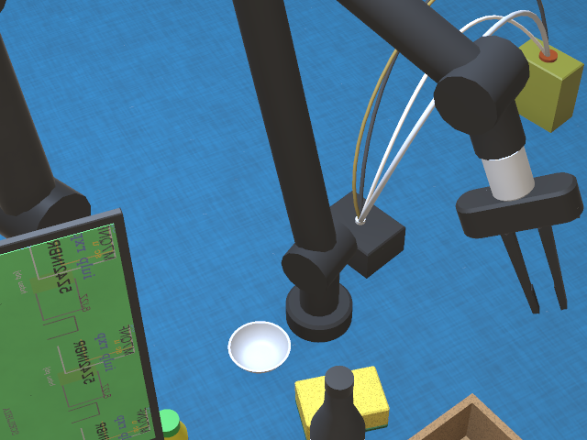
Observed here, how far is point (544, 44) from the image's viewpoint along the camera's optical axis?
1621mm

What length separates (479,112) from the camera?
1.030m

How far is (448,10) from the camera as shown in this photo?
1920 millimetres

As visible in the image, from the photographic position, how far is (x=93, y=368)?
3.440 feet

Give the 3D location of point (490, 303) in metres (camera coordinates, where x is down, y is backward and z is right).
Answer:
(0.113, -1.472, 0.265)

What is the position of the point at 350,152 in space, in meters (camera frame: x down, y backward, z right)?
(-0.103, -1.676, 0.088)

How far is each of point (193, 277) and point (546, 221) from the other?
22.51 inches

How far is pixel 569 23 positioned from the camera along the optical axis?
74.43 inches

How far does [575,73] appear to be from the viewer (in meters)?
1.642

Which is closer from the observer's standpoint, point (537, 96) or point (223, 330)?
point (223, 330)

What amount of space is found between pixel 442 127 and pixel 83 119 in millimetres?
568

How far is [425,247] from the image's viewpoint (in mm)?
1543

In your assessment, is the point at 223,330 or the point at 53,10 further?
the point at 53,10

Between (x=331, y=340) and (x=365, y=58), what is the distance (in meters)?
0.593

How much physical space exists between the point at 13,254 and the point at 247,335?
22.07 inches

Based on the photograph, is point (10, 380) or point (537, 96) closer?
point (10, 380)

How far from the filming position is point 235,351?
1.407 meters
